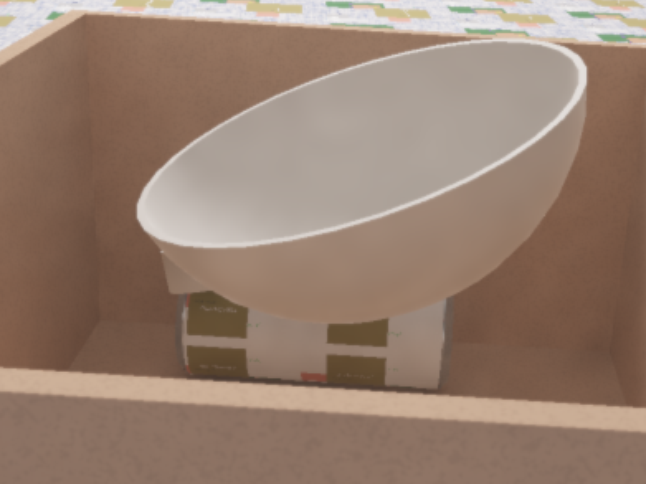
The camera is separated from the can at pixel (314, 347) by 56 centimeters.
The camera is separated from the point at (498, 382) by 59 centimeters.
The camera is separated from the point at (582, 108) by 42 centimeters.
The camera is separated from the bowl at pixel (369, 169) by 54 centimeters.
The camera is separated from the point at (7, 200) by 49 centimeters.
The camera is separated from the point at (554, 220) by 61 centimeters.
